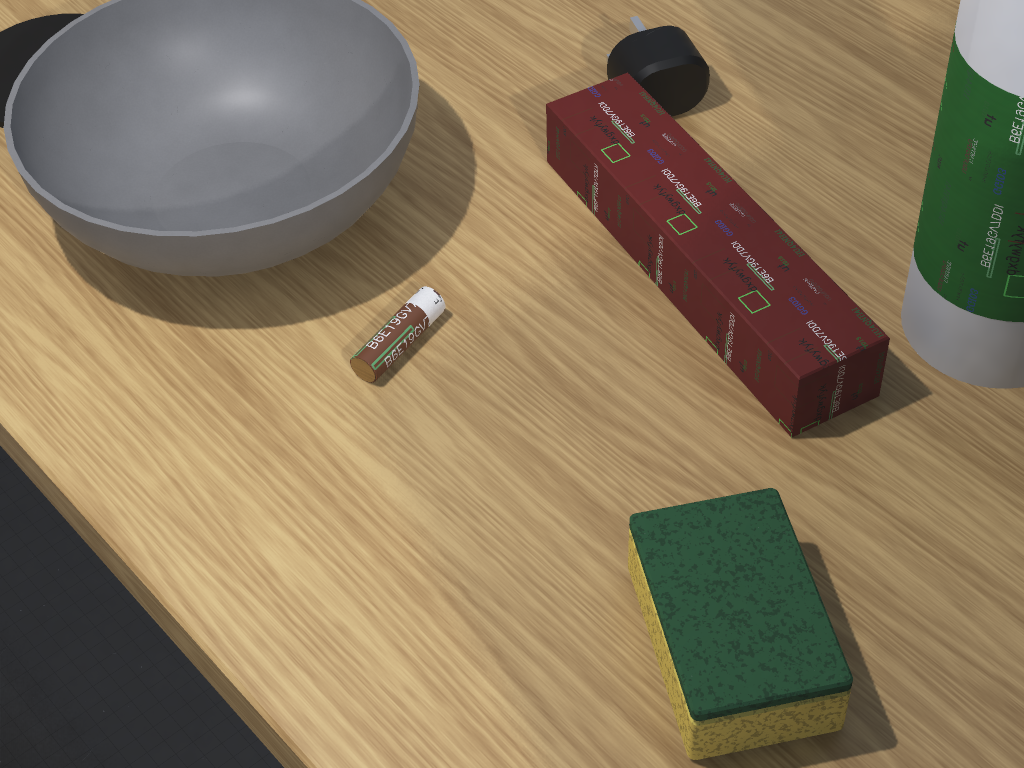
[request] Tell me the distance from the camera to the plug @ (662, 65).
[reply] roughly 83.2 centimetres
[request] The box @ (716, 255): less than 34 centimetres from camera? Answer yes or no.
[reply] no
[request] Answer this for the image: the spot at pixel (760, 601) closer to the camera than the bowl @ (213, 128)? Answer yes or no.
[reply] yes
